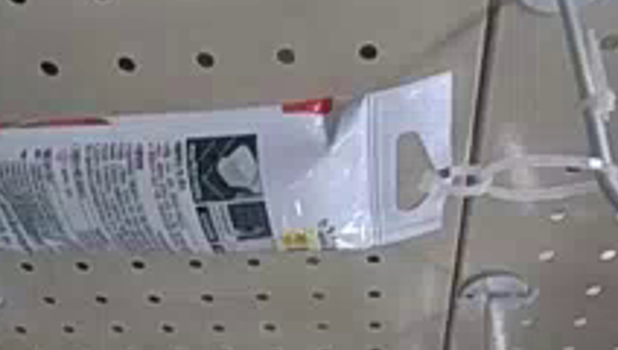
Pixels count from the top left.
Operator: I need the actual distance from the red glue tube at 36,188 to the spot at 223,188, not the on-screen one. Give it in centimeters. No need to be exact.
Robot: 4 centimeters
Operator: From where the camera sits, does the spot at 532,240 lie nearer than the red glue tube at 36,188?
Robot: Nope
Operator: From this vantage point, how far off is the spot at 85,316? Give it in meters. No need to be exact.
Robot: 0.35 meters
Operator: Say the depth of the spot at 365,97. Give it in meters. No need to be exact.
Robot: 0.13 meters
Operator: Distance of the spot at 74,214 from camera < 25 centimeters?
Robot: Yep
